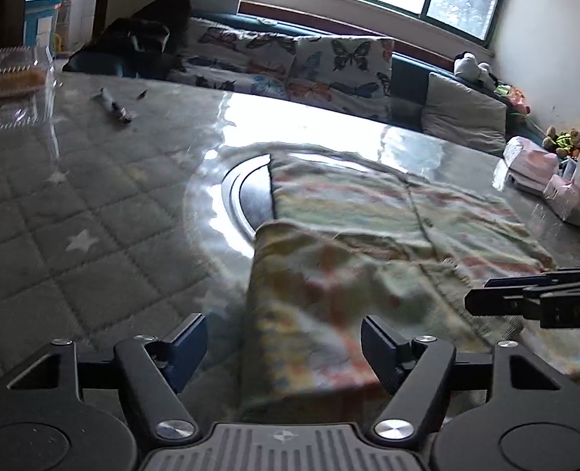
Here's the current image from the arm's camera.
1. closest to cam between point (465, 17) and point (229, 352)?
Point (229, 352)
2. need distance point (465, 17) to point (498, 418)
135.4 inches
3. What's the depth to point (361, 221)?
14.0 inches
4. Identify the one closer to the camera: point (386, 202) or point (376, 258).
Point (376, 258)
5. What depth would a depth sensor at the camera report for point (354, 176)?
17.2 inches
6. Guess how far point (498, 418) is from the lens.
2.3 inches
